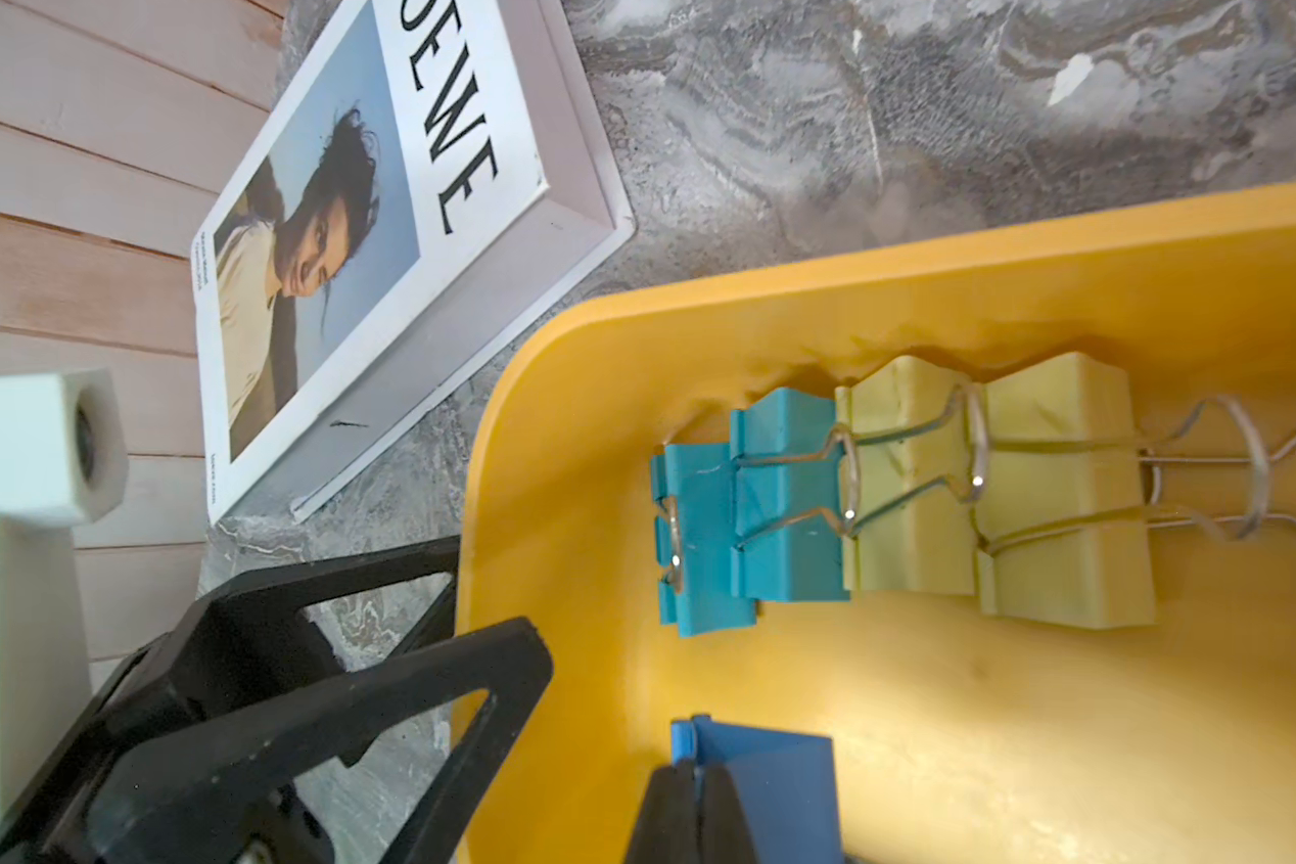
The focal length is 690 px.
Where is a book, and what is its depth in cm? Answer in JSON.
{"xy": [418, 211], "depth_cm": 26.1}
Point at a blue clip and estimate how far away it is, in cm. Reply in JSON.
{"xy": [785, 560], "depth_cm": 17.6}
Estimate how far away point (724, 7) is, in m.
0.236
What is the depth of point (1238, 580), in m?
0.140
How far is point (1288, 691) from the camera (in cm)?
13.4
